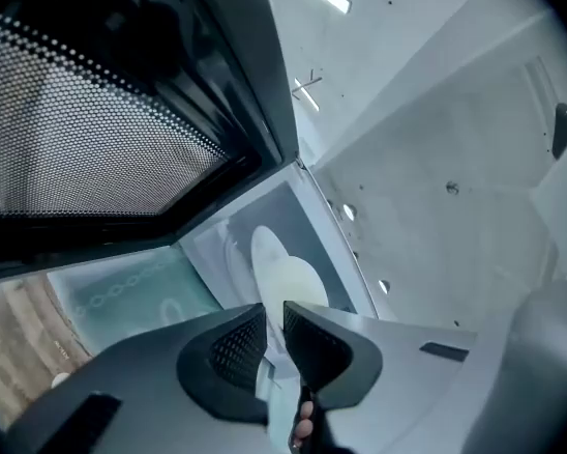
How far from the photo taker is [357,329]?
2.47 inches

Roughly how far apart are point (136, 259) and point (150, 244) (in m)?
0.04

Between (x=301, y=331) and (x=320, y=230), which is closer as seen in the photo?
(x=301, y=331)

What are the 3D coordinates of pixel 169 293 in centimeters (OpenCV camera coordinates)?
(-18.2, 10.8, 20.2)

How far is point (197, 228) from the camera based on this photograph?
0.22m

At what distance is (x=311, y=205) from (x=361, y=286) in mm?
150

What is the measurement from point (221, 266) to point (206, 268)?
0.03 meters

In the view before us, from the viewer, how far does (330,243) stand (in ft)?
0.71

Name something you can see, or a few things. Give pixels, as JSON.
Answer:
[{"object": "plate", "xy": [285, 277]}, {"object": "dark mesh door", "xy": [64, 143]}]

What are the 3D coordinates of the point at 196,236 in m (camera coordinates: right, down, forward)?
(-0.139, 0.015, 0.226)

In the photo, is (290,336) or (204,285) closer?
(290,336)

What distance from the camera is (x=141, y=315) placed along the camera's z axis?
15.3cm

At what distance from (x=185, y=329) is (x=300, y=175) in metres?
0.20

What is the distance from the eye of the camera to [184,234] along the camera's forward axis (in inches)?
8.61

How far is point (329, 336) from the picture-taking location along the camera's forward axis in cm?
6.2

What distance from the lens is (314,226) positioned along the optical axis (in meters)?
0.21

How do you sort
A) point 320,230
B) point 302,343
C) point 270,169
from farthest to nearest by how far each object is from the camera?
point 320,230, point 270,169, point 302,343

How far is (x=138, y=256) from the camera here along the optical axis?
184 millimetres
